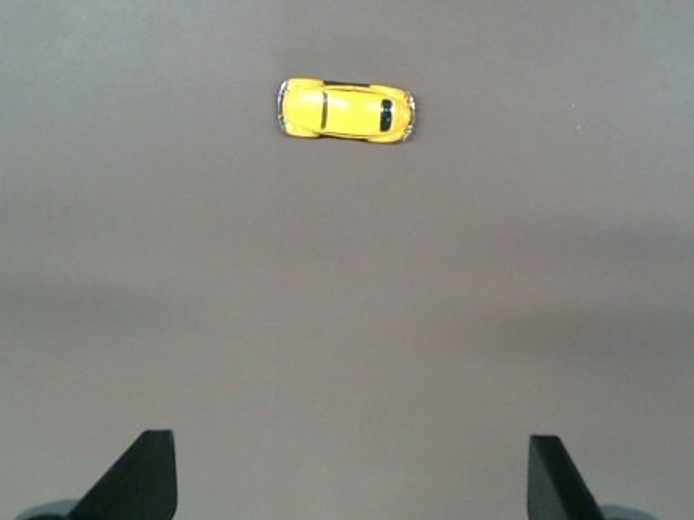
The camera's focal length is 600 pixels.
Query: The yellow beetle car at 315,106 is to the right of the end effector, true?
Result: No.
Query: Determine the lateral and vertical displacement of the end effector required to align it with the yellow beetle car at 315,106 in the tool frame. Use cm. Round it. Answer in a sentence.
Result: The alignment correction needed for the yellow beetle car at 315,106 in the gripper's frame is 5cm left and 12cm up.
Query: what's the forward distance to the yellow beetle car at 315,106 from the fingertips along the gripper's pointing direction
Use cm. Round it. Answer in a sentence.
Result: The gripper's remaining advance to be level with the yellow beetle car at 315,106 is 33cm.
